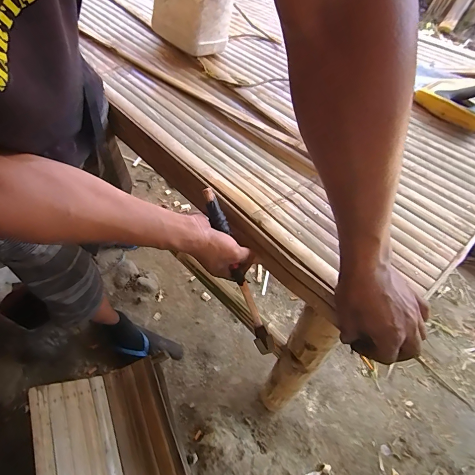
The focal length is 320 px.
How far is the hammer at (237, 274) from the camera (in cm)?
45.0
